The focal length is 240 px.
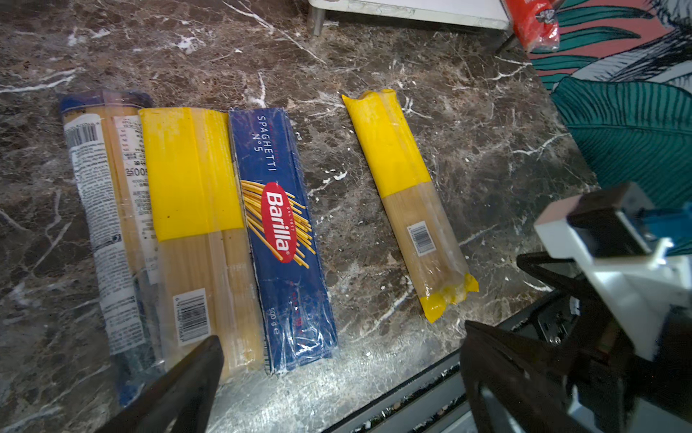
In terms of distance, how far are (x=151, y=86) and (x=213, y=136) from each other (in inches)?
4.43

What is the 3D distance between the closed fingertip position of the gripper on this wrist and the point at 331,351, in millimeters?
165

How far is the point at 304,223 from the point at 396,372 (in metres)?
0.195

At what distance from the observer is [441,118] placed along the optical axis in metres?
0.426

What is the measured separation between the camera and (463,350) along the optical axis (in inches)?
3.72

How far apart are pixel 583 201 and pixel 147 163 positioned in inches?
13.82

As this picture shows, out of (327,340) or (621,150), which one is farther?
(621,150)

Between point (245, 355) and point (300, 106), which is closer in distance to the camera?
point (245, 355)

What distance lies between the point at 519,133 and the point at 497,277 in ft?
0.932

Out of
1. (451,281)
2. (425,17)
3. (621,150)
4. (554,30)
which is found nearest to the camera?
(451,281)

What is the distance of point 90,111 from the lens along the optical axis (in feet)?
0.779

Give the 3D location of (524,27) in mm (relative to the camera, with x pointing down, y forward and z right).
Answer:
(-304, 434, 334)

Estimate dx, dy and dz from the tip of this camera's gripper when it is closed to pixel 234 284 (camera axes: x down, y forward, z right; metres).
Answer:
(0.014, 0.131, -0.096)

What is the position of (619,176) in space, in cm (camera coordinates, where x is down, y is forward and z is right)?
(-6.5, 52.9, 61.2)

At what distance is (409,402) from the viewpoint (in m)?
0.278

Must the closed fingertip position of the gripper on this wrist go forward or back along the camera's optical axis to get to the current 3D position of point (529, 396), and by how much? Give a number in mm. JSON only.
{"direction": "back", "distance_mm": 30}

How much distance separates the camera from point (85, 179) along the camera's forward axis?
22.1cm

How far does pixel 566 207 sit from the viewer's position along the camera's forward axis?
15.7 cm

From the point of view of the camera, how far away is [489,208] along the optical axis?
0.399 m

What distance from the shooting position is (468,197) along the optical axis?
39.2cm

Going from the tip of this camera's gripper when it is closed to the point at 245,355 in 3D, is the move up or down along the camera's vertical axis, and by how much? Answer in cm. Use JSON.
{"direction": "down", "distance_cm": 6.8}

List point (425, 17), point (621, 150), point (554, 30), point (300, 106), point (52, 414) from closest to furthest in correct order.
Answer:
point (52, 414), point (300, 106), point (425, 17), point (554, 30), point (621, 150)

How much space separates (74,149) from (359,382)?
35.8cm

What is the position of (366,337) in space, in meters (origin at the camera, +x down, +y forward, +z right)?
(0.140, 0.283, 0.031)

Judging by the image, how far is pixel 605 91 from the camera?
0.519m

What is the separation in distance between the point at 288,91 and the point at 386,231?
0.762 ft
